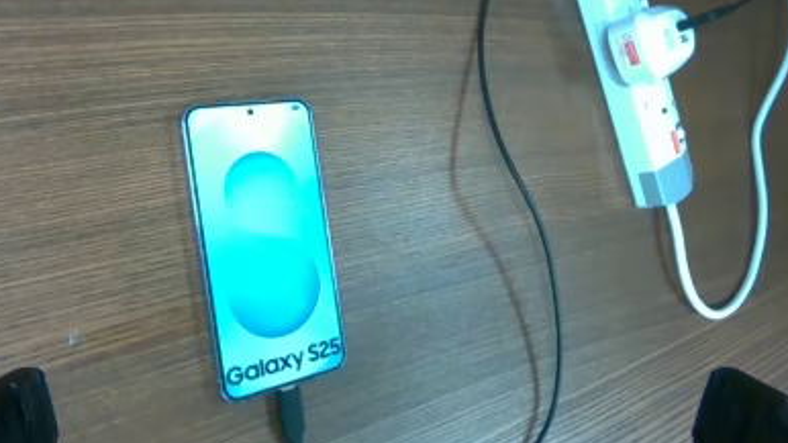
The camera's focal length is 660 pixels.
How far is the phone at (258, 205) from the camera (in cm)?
33.2
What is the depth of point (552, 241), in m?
0.464
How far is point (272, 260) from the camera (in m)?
0.337
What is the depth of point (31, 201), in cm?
28.5
